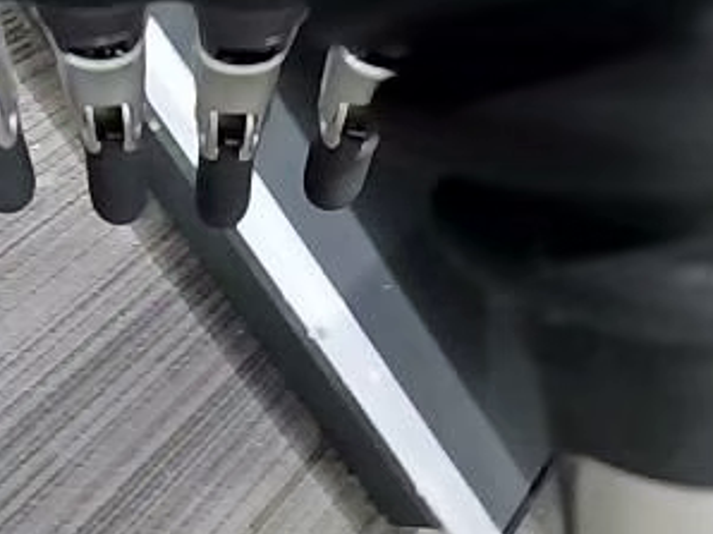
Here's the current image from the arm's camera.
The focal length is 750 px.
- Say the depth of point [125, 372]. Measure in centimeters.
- About 63.1 cm.
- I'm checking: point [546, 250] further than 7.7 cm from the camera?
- No.
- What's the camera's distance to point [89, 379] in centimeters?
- About 60.9 cm.
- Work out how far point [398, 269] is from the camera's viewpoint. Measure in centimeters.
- About 65.4 cm.
